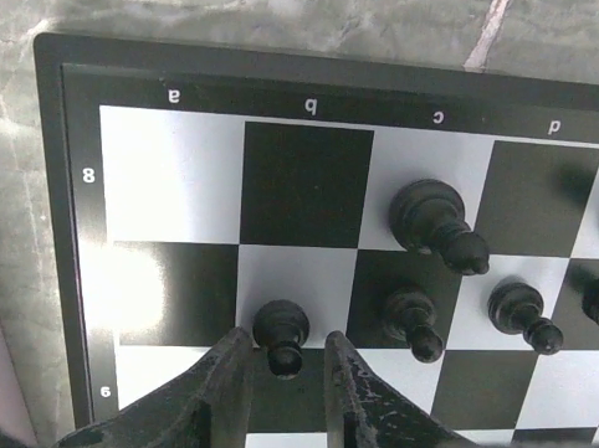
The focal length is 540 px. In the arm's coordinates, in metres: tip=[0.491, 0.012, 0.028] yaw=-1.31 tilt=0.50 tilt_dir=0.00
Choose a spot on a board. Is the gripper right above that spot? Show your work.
Board: at (235, 156)
Going straight down, the gripper lands at: (287, 335)
Gap right in the image ≈ -0.013 m
Gap up in the image ≈ 0.050 m
Image right, in the arm's axes = (cos(yaw), sin(yaw)) = (cos(-1.31), sin(-1.31)) = (0.258, -0.966)
Image up, in the arm's axes = (-sin(yaw), cos(yaw)) = (0.966, 0.258)
Move = gap right × image right + gap up × image up = -0.013 × (0.258, -0.966) + 0.050 × (0.966, 0.258) = (0.045, 0.025) m
New position = tip + move = (0.491, 0.012) + (0.045, 0.025) = (0.536, 0.037) m
Length of the move = √(0.045² + 0.025²) = 0.051 m
Lined up (within 0.02 m)? 0.051 ≥ 0.02, so no
